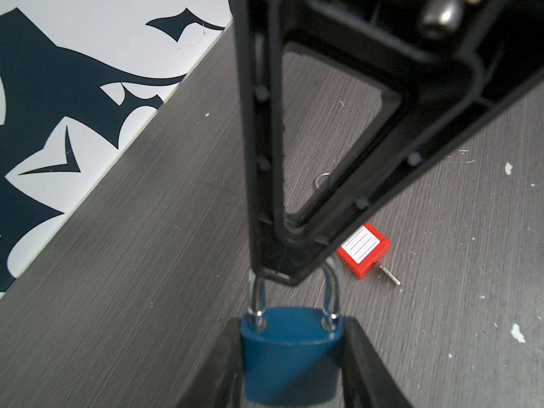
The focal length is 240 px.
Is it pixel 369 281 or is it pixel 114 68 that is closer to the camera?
pixel 369 281

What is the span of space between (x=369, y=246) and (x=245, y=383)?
0.150 metres

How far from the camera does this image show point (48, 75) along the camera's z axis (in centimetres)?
35.6

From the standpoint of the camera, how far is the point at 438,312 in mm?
188

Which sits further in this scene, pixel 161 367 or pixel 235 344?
pixel 161 367

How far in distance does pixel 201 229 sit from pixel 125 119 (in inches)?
11.17

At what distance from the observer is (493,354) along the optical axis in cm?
16.7

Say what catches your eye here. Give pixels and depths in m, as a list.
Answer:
- blue padlock (289,359): 0.085 m

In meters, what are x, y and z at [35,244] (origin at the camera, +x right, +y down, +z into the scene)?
(-0.353, 0.056, 0.398)

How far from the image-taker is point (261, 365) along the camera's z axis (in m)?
0.088

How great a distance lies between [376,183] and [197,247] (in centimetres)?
26.1

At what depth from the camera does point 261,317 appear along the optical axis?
9.0cm

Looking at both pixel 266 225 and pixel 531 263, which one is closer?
pixel 266 225

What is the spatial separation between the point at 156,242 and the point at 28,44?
292 millimetres

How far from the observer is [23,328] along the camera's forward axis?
0.318m

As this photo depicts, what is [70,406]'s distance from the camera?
10.06 inches

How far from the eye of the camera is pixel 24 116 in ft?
1.144

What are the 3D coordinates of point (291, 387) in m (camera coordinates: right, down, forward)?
(0.007, 0.060, 0.088)
